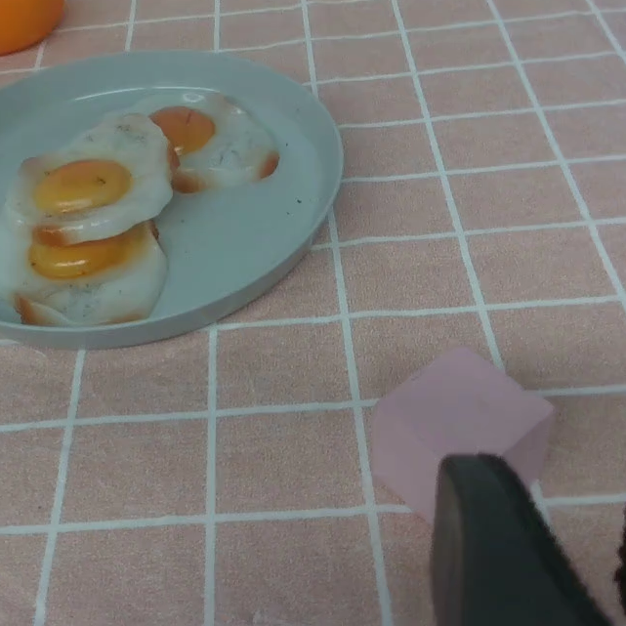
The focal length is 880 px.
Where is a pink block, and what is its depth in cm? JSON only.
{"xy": [457, 418], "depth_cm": 23.4}
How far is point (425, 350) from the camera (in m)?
0.301
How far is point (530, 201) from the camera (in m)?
0.349
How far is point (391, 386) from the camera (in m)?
0.292
